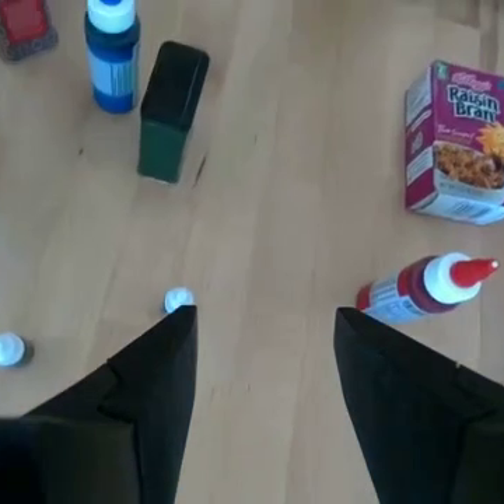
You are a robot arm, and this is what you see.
<question>Imagine someone sliding the small red-capped bottle at column 437, row 284 over to the blue-capped bottle at column 108, row 30. Right or left, in the image?
A. left B. right</question>
<answer>A.</answer>
<question>down or up in the image to bring the gripper closer to the blue-capped bottle at column 108, row 30?
A. down B. up</question>
<answer>B.</answer>
<question>For the blue-capped bottle at column 108, row 30 to reach the small red-capped bottle at column 437, row 284, which vertical direction in the image does it need to move?
A. down B. up</question>
<answer>A.</answer>
